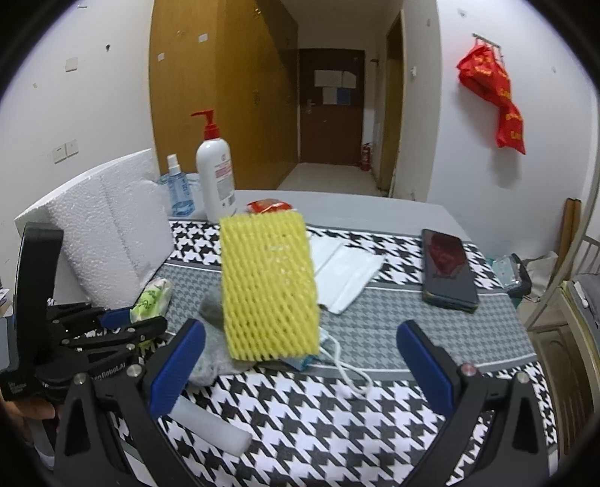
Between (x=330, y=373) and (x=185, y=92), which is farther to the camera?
(x=185, y=92)

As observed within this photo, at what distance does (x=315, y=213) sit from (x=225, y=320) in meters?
0.284

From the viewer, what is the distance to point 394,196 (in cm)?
190.0

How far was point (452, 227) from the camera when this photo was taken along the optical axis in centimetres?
37.4

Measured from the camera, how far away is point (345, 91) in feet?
9.404

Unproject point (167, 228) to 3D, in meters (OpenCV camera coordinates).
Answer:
(-0.197, -0.039, 0.299)

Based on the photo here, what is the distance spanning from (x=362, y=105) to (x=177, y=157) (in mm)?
2935

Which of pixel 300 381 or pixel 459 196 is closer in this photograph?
pixel 300 381

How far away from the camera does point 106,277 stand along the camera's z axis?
17.7 cm

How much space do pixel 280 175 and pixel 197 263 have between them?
2638mm

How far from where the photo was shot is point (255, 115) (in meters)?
1.713

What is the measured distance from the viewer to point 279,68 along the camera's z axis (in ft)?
6.654

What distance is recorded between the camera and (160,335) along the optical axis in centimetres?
19.4

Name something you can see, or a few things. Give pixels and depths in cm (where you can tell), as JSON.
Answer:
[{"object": "white foam tube", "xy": [210, 427], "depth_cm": 12.0}, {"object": "pack", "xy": [149, 295], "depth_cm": 19.3}, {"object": "phone", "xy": [448, 270], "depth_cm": 25.5}, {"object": "lotion bottle", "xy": [215, 175], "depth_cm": 33.9}, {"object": "yellow foam net", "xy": [268, 288]}, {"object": "grey cloth", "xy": [210, 337], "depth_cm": 19.5}]

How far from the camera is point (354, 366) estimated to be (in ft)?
0.572

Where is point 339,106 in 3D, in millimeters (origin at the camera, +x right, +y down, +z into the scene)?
(608, -2328, 3038)

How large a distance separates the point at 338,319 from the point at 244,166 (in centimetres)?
174.0

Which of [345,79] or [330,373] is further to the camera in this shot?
[345,79]
